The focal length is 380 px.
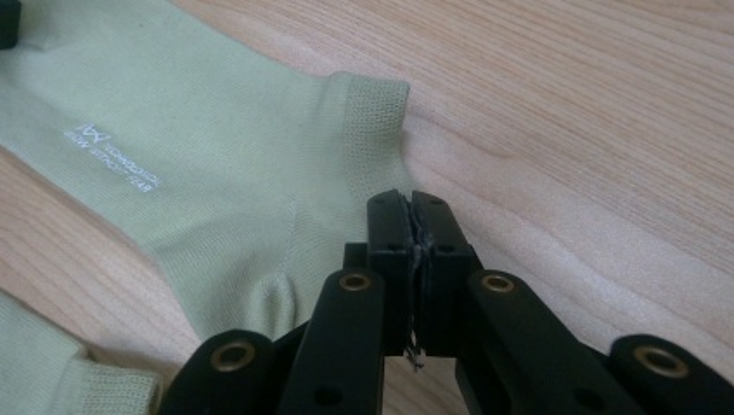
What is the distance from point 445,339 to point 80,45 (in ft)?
0.551

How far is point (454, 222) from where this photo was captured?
0.085m

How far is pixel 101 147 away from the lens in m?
0.118

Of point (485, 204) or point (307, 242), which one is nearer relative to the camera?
point (307, 242)

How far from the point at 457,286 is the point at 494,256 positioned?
0.145 feet

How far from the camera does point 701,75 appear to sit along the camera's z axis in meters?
0.129

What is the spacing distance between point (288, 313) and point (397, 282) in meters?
0.032

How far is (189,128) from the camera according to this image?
0.400 ft

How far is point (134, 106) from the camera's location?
5.32 inches

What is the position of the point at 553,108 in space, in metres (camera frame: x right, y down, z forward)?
(0.064, -0.034, 0.128)

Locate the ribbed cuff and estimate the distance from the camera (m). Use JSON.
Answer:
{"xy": [373, 99], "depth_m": 0.117}

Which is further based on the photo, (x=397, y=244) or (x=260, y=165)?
(x=260, y=165)

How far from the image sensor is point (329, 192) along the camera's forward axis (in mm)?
103

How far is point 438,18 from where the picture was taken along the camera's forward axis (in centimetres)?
14.2

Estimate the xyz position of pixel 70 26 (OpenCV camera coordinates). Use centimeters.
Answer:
(-11.4, -7.0, 14.4)

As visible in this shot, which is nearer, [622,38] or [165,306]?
[165,306]

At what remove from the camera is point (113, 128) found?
128 mm

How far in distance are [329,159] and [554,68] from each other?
0.294 ft
